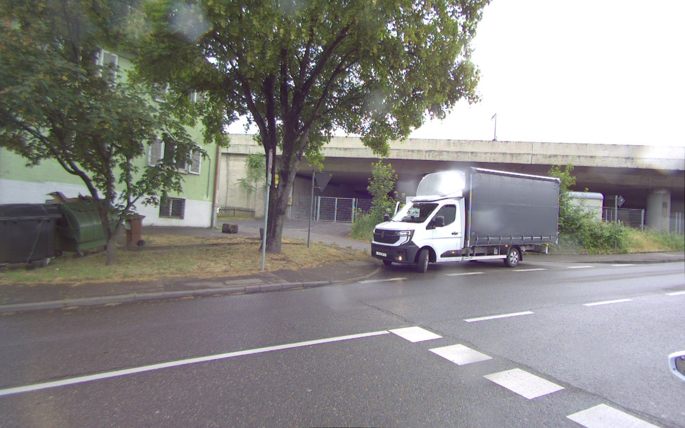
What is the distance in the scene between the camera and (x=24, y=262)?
8.46m

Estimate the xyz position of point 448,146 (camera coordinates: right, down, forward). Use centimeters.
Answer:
(870, -570, 2952)

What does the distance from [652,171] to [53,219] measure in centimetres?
3912

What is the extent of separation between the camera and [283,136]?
10.9m

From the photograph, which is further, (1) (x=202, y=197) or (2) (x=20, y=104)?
(1) (x=202, y=197)

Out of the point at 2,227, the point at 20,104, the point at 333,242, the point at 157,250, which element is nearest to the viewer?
the point at 20,104

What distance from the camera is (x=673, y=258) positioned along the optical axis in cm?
1669

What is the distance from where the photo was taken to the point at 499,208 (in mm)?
12025

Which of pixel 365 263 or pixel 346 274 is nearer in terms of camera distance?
pixel 346 274

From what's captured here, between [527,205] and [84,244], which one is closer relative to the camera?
[84,244]

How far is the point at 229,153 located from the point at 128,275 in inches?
1033

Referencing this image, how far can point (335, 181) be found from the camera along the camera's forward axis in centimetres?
4434

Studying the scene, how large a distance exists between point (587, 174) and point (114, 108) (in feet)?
114

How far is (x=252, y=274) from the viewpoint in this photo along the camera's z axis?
8.62 meters

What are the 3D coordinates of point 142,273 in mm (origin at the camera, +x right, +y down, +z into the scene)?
(-4696, 1258, 8161)

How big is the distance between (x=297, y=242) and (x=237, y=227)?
756cm

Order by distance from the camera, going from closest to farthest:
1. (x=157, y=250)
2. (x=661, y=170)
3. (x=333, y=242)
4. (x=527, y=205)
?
(x=157, y=250)
(x=527, y=205)
(x=333, y=242)
(x=661, y=170)

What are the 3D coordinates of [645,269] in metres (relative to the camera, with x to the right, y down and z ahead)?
(10.15, 1.70, 11.85)

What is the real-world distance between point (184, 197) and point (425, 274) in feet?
40.8

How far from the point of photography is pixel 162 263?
901 centimetres

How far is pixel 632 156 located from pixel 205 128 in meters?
31.2

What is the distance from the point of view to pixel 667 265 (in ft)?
43.6

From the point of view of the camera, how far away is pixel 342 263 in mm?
11002
